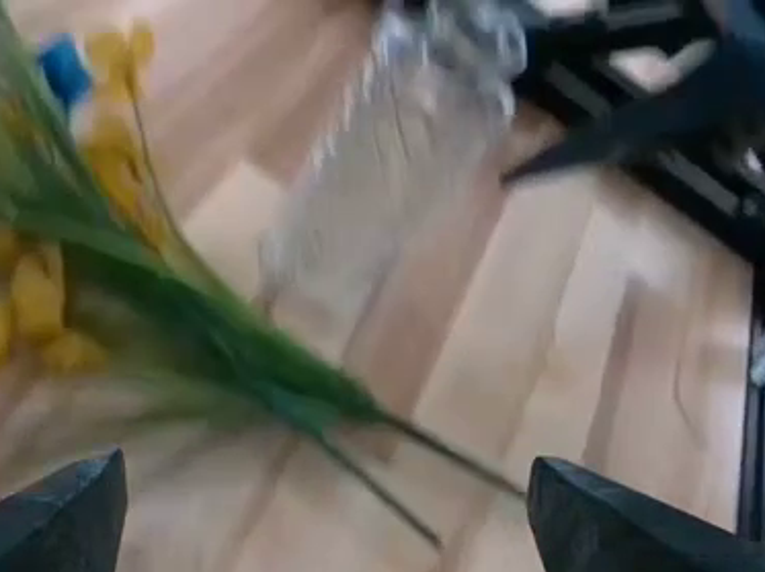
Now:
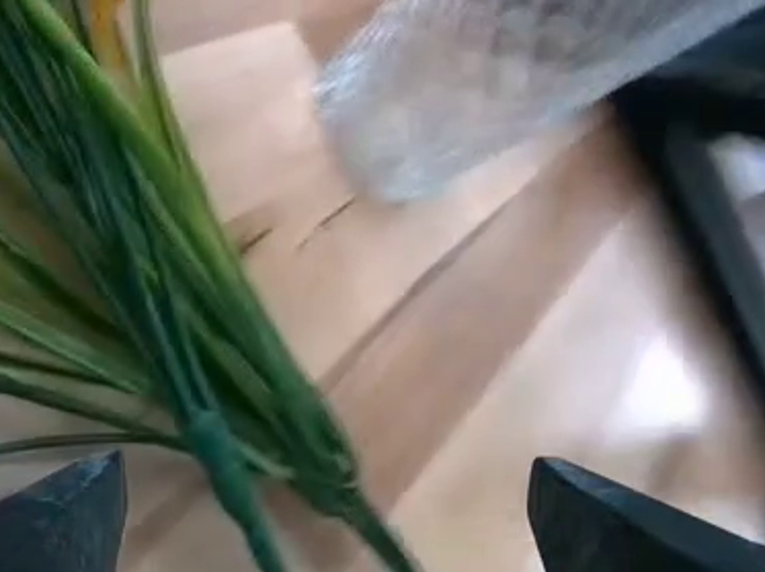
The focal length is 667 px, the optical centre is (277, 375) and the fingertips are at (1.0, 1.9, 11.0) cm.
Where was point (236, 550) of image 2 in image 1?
[327, 462]
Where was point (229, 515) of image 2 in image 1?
[316, 445]
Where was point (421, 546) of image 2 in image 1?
[435, 427]
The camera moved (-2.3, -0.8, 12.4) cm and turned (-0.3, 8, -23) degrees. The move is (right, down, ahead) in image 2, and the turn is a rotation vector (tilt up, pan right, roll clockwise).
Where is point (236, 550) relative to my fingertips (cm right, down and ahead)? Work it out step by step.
In image 1: (327, 462)
Lens distortion: small
With the camera's turn undone = (327, 462) rotated by (0.3, -8, 23) degrees = (199, 453)
Shift in y = 453 - 550 = -97 px
Pixels from centre = 453 - 375 = 78 px
Depth = (focal length * move down - pixels from centre * move ahead) / shift = (667 * (-0.8) - 78 * 12.4) / (-97) = (-533.6 - 967.2) / (-97) = -1500.8 / (-97) = 15.5 cm
Right of the camera = (x - centre x) * depth / focal length = (236 - 277) * 15.5 / 667 = -1.0 cm
Down from the camera = (y - centre y) * depth / focal length = (550 - 375) * 15.5 / 667 = 4.1 cm
Offset = (right, down, depth) - fingertips = (-1.0, 4.1, 15.5) - (1.0, 1.9, 11.0) = (-2.0, 2.2, 4.5) cm
Between the fingers? no
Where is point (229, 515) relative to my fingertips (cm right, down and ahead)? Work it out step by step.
In image 1: (316, 445)
Lens distortion: small
With the camera's turn undone = (316, 445) rotated by (0.3, -8, 23) degrees = (195, 433)
Shift in y = 433 - 515 = -82 px
Pixels from centre = 433 - 375 = 58 px
Depth = (focal length * move down - pixels from centre * move ahead) / shift = (667 * (-0.8) - 58 * 12.4) / (-82) = (-533.6 - 719.2) / (-82) = -1252.8 / (-82) = 15.3 cm
Right of the camera = (x - centre x) * depth / focal length = (229 - 277) * 15.3 / 667 = -1.1 cm
Down from the camera = (y - centre y) * depth / focal length = (515 - 375) * 15.3 / 667 = 3.2 cm
Offset = (right, down, depth) - fingertips = (-1.1, 3.2, 15.3) - (1.0, 1.9, 11.0) = (-2.1, 1.3, 4.3) cm
Between the fingers? no
